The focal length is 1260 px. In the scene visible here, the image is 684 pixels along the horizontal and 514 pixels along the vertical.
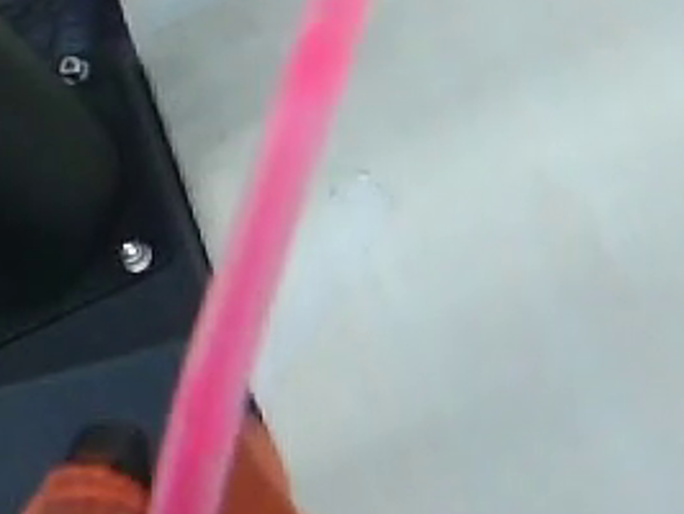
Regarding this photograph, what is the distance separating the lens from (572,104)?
37.8 cm

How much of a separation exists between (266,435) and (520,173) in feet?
0.341

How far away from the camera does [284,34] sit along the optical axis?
1.373ft

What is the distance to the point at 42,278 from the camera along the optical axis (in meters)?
0.368

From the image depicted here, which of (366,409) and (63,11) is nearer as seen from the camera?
(366,409)

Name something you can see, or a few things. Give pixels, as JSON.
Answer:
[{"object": "stick", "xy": [294, 127]}]

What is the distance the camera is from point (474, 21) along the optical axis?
39.9cm

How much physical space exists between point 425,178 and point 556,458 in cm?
9.0

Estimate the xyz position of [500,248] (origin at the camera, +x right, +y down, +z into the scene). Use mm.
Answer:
(43, -3, 366)

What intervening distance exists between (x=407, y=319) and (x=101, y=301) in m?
0.090

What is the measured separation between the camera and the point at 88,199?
368 mm

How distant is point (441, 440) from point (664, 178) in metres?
0.093

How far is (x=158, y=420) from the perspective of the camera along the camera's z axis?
36.5cm

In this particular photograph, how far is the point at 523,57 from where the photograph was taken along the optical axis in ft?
1.274

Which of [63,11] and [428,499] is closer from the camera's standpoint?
[428,499]

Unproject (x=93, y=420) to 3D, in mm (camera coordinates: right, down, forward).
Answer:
(-73, 48, 370)

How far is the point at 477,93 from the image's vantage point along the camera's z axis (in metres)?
0.388
